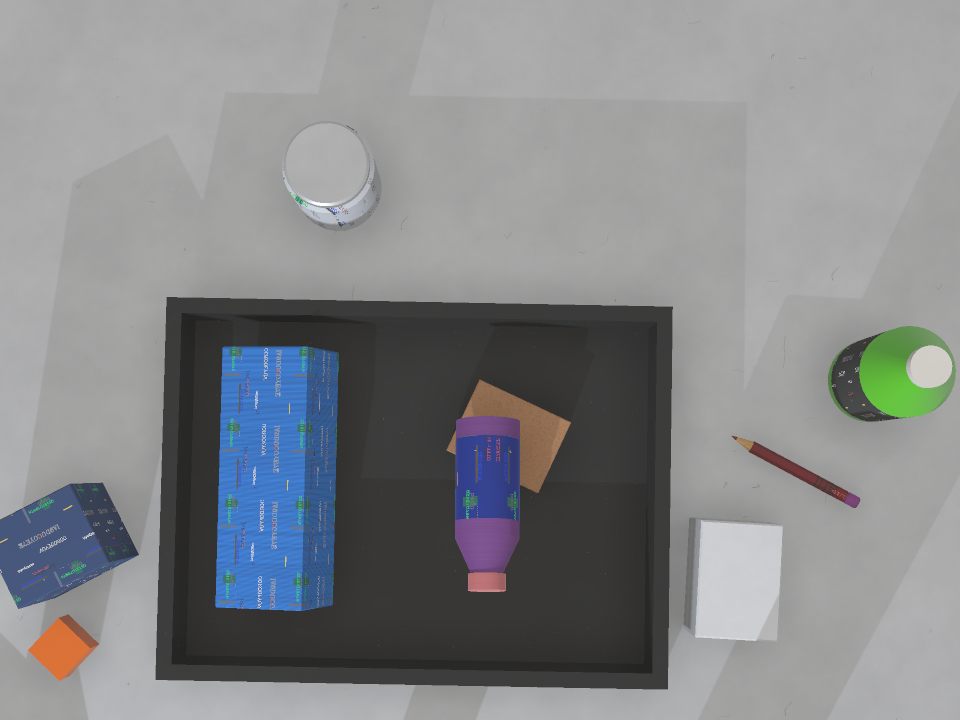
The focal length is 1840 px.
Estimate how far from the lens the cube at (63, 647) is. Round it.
~5 feet
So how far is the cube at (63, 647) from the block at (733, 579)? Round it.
~2 feet
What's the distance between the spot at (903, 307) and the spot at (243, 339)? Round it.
~2 feet
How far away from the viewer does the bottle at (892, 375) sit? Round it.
~4 feet
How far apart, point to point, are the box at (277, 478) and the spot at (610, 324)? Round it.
~1 foot
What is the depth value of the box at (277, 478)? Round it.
~5 feet
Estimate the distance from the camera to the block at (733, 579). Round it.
~5 feet
